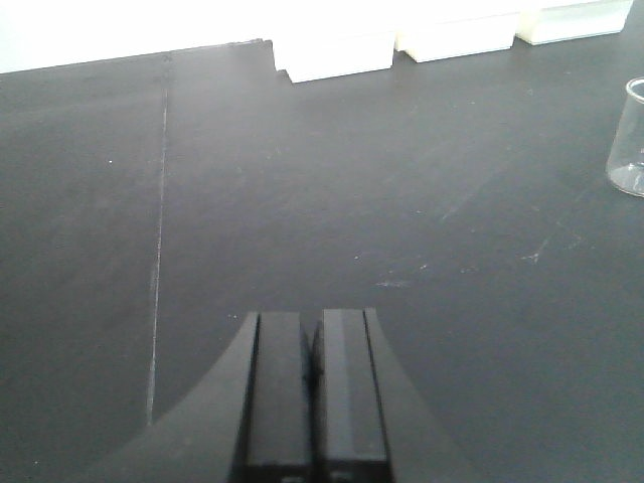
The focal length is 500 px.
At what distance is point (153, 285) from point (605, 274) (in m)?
0.292

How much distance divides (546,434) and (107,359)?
0.772ft

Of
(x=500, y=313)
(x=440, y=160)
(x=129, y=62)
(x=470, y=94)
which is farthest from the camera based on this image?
(x=129, y=62)

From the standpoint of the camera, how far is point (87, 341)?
301mm

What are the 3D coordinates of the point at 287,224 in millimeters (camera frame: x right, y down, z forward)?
(-18, 4, 381)

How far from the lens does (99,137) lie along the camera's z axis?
52.9 cm

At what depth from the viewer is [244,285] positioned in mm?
331

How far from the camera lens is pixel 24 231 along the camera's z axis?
39.7cm

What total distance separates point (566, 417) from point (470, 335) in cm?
6.1

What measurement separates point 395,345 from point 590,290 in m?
0.127

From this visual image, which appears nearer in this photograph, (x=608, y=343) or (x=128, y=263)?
(x=608, y=343)

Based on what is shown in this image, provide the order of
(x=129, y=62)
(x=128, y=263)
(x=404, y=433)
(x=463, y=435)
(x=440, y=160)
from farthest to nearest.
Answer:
(x=129, y=62) → (x=440, y=160) → (x=128, y=263) → (x=463, y=435) → (x=404, y=433)

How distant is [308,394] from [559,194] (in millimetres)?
358

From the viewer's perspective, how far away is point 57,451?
0.245 metres

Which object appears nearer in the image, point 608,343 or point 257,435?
point 257,435

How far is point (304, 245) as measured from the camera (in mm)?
360

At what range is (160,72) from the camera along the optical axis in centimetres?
67.0

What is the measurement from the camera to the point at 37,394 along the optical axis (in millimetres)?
272

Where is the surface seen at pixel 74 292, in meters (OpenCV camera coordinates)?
(-0.158, 0.049, 0.336)

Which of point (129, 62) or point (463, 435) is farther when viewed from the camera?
point (129, 62)

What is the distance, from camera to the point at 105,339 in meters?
0.302

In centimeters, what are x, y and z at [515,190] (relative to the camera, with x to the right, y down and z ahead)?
(16.2, -2.3, 39.5)

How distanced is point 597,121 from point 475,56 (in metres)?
0.199
